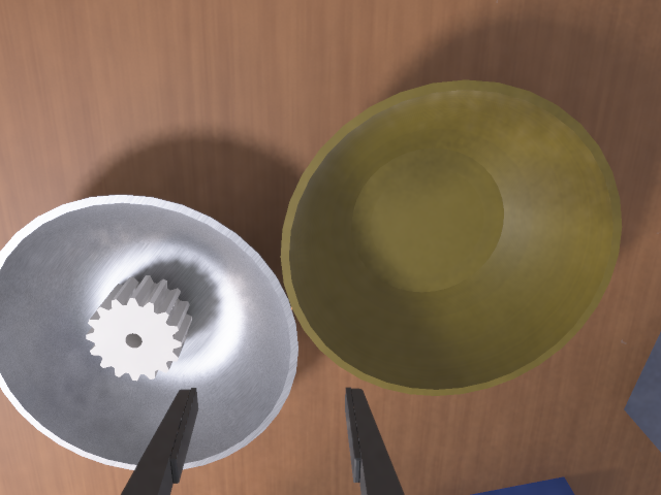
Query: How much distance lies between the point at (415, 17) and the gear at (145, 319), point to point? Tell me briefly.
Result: Looks like 15.8 cm.
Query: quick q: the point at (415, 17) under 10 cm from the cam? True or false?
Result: false
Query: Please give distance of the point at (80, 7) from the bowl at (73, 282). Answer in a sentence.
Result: They're about 11.1 cm apart.
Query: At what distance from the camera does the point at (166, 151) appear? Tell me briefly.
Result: Approximately 21.6 cm.
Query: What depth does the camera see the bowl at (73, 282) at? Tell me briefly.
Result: 22.7 cm.
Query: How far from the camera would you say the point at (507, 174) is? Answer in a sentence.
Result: I'd estimate 21.8 cm.
